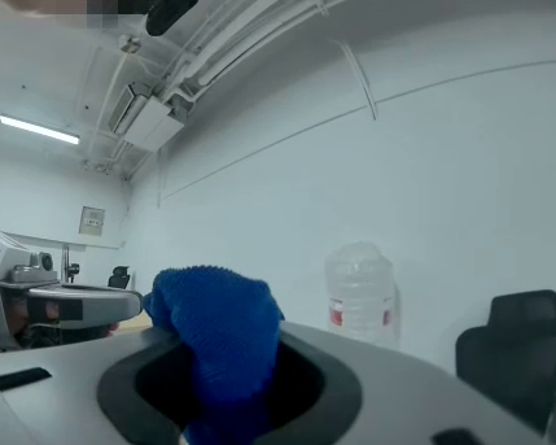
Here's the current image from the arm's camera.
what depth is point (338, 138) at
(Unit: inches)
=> Close to 42.0 inches.
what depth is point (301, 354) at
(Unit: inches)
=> Close to 2.7 inches.
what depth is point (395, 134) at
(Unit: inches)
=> Close to 35.5 inches.
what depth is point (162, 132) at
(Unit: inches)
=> Close to 73.9 inches.
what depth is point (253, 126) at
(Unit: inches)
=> Close to 57.5 inches.
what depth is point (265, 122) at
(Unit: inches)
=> Close to 54.8 inches.
